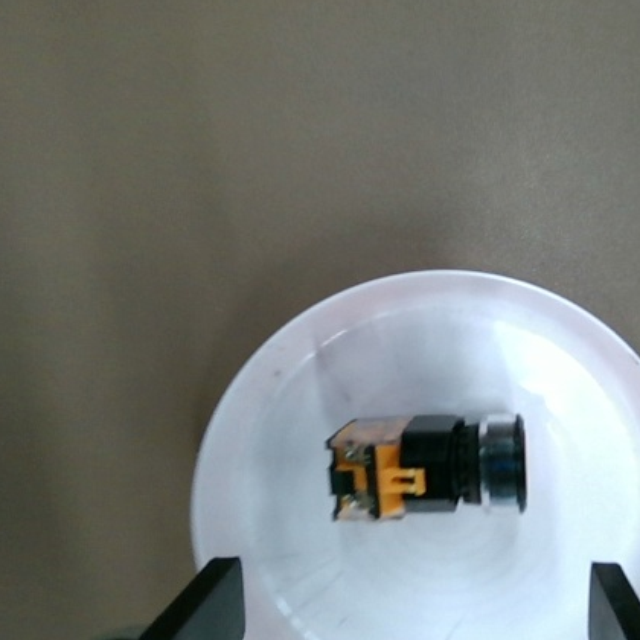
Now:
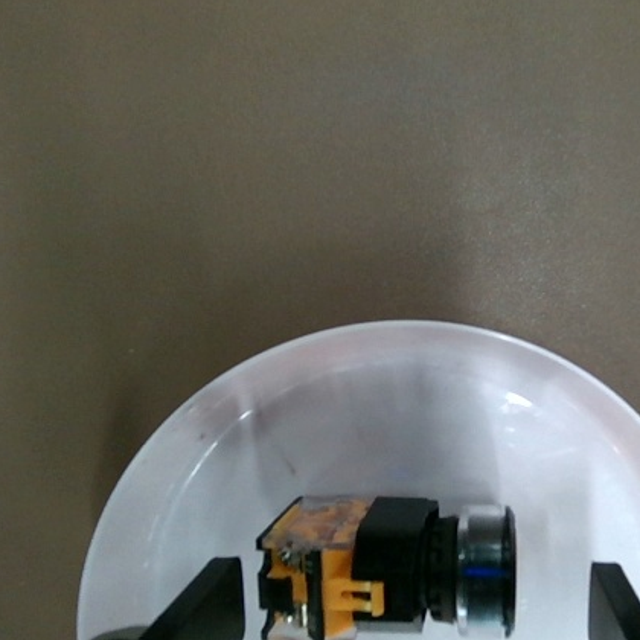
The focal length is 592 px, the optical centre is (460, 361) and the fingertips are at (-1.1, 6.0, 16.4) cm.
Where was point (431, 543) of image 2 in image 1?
[459, 441]
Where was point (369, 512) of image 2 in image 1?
[410, 424]
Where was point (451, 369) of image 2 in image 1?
[470, 310]
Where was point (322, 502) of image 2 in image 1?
[372, 421]
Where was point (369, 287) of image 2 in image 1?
[401, 249]
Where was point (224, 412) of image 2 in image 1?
[294, 352]
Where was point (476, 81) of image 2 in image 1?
[478, 80]
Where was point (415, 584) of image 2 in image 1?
[448, 471]
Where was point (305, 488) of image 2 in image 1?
[358, 412]
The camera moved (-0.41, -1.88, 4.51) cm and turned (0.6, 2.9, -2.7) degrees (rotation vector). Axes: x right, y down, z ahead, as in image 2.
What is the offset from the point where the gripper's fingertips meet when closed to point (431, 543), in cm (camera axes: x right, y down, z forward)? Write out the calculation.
Same point in image 1: (459, 441)
Lens distortion: small
With the camera's turn undone = (459, 441) rotated by (-0.6, -2.9, 2.7) degrees = (425, 447)
Disparity in y = 447 − 543 = -96 px
Pixels from centre = 447 − 361 = 86 px
Depth = (focal length × move down − pixels from centre × move ahead) / disparity = (592 × (-1.88) − 86 × 4.51) / (-96) = (-1112.96 − 387.86) / (-96) = -1500.82 / (-96) = 15.6 cm
Right of the camera = (x − centre x) × depth / focal length = (431 − 460) × 15.6 / 592 = -0.8 cm
Down from the camera = (y − centre y) × depth / focal length = (543 − 361) × 15.6 / 592 = 4.8 cm
Offset = (right, down, depth) − fingertips = (-0.8, 4.8, 15.6) − (-1.1, 6.0, 16.4) = (0.3, -1.2, -0.8) cm
Would closing now pinch that exact spot? maybe
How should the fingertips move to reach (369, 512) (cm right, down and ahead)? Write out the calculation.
Same point in image 1: (410, 424)
Lens distortion: small
With the camera's turn undone = (410, 424) rotated by (-0.6, -2.9, 2.7) degrees = (377, 428)
Disparity in y = 428 − 512 = -84 px
Pixels from centre = 428 − 361 = 67 px
Depth = (focal length × move down − pixels from centre × move ahead) / disparity = (592 × (-1.88) − 67 × 4.51) / (-84) = (-1112.96 − 302.17) / (-84) = -1415.13 / (-84) = 16.8 cm
Right of the camera = (x − centre x) × depth / focal length = (369 − 460) × 16.8 / 592 = -2.6 cm
Down from the camera = (y − centre y) × depth / focal length = (512 − 361) × 16.8 / 592 = 4.3 cm
Offset = (right, down, depth) − fingertips = (-2.6, 4.3, 16.8) − (-1.1, 6.0, 16.4) = (-1.5, -1.7, 0.4) cm
Would closing now pinch that exact spot? maybe
